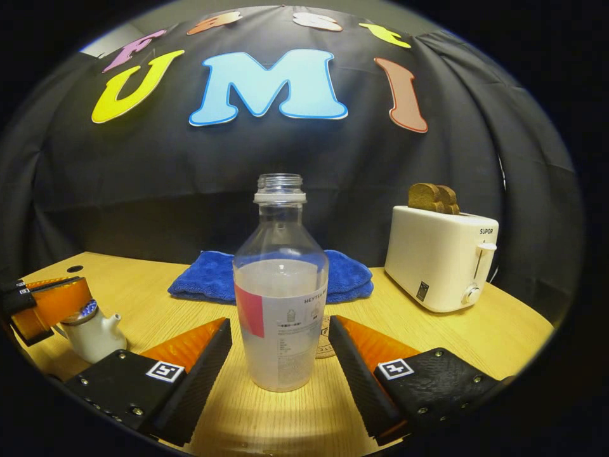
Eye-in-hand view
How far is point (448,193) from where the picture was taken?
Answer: 27.6 cm
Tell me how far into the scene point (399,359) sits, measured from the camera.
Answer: 6.9 cm
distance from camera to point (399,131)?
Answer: 42.1 cm
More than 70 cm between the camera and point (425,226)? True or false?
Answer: False
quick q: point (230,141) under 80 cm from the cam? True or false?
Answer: True
